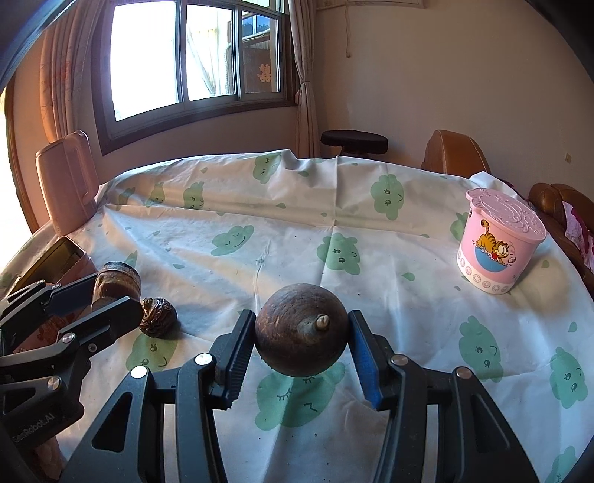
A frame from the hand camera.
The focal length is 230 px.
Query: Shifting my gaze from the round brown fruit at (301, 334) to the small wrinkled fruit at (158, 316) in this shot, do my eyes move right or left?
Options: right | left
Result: left
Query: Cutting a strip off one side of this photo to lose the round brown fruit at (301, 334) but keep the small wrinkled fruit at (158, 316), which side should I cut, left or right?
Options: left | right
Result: right
